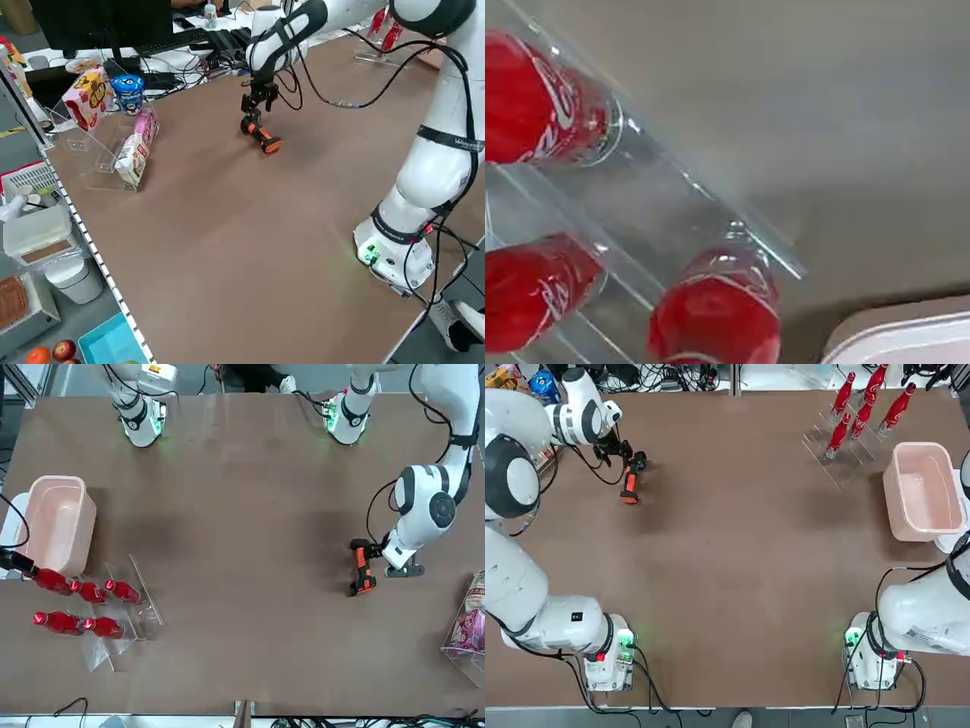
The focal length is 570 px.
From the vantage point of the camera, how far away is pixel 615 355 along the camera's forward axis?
48.3 cm

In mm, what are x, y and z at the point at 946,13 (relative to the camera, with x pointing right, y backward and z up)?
(175, -452, 134)

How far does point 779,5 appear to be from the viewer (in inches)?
18.26

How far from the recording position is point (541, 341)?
19.20 inches

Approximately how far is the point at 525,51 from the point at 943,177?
0.350m

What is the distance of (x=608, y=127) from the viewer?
310 mm

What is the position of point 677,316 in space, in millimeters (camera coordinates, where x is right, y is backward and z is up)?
(-17, -195, -47)

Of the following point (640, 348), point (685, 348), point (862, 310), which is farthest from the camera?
point (640, 348)

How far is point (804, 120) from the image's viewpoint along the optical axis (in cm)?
46.4

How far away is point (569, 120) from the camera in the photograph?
9.58 inches

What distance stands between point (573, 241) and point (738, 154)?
6.47 inches

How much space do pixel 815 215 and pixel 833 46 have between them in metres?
0.138

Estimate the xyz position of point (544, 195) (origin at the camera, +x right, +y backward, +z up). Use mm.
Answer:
(-120, -373, -9)

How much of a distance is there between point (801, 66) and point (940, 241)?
0.600 feet

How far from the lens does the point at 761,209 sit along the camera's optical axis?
0.470 m

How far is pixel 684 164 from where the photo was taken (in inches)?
13.88

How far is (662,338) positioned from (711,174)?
29.2cm

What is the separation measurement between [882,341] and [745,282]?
0.142 m

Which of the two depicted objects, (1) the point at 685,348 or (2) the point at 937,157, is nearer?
(1) the point at 685,348

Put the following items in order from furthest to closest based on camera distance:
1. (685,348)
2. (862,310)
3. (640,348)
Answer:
(640,348) > (862,310) > (685,348)

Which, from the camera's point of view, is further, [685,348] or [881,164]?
[881,164]

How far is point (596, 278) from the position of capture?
0.373 metres
